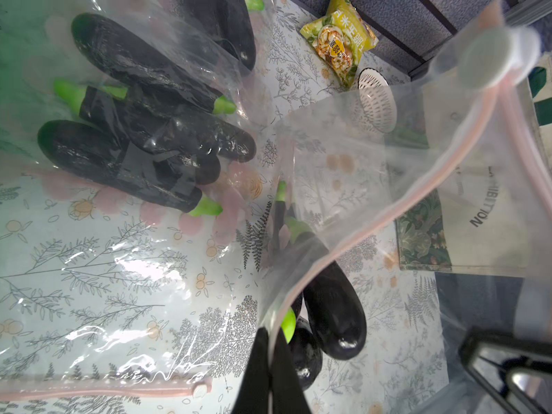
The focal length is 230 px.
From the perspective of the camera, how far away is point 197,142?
9.57 inches

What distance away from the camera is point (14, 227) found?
0.608 ft

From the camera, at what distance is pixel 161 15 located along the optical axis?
0.914 feet

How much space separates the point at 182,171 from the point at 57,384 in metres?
0.199

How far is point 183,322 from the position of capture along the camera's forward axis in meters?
0.249

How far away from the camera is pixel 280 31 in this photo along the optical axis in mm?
392

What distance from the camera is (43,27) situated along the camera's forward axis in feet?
0.699

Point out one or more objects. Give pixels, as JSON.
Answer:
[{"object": "eggplant", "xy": [333, 308]}]

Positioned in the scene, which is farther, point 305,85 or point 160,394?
point 305,85

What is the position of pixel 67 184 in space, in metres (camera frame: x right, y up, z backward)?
(-0.195, 0.020, -0.208)

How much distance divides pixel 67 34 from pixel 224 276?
288mm

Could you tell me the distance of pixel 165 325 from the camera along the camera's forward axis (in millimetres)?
239

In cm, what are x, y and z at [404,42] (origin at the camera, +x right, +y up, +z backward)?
(31.5, 37.8, -58.3)

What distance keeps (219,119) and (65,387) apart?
0.902ft

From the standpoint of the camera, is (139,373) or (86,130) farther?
(139,373)

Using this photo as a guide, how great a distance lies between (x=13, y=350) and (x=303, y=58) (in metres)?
0.497

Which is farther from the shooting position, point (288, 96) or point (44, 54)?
point (288, 96)

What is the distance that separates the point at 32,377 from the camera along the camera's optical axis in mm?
181
